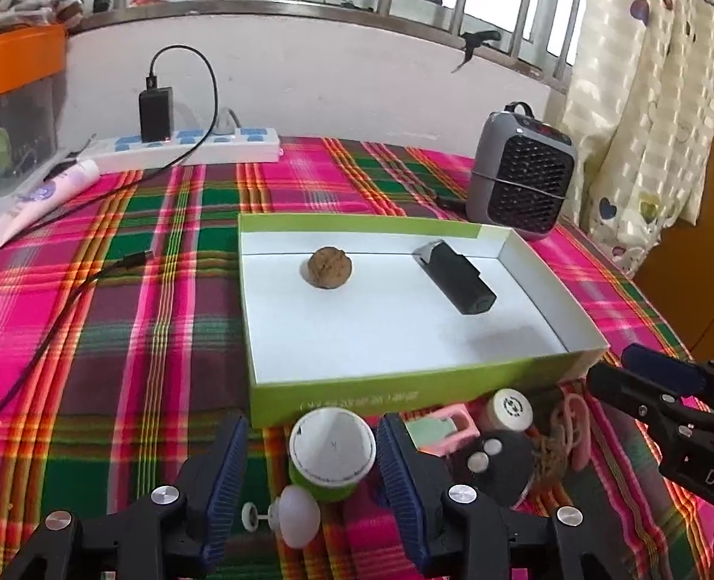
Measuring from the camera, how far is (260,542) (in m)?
0.12

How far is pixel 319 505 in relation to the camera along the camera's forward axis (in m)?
0.14

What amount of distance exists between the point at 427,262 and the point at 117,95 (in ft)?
1.72

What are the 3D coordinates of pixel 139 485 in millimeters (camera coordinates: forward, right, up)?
(124, -93, -84)

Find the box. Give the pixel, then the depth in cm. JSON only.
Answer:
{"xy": [409, 387], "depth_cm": 16.8}

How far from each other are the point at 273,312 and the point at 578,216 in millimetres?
801

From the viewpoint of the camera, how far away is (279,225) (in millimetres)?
255

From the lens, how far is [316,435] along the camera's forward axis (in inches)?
5.28

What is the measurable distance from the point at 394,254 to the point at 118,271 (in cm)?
21.1

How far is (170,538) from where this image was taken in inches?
2.25

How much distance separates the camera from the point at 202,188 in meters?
0.34

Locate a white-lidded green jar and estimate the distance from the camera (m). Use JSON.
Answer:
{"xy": [332, 456], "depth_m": 0.129}

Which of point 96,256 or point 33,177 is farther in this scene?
point 33,177

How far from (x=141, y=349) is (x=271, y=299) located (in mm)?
87

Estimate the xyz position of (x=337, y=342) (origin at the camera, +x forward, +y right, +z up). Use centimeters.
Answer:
(21.4, -1.1, -3.0)

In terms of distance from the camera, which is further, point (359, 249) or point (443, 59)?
point (443, 59)

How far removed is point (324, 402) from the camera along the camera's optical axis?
0.16 meters

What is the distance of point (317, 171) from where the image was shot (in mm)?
421

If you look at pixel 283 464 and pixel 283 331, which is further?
pixel 283 331
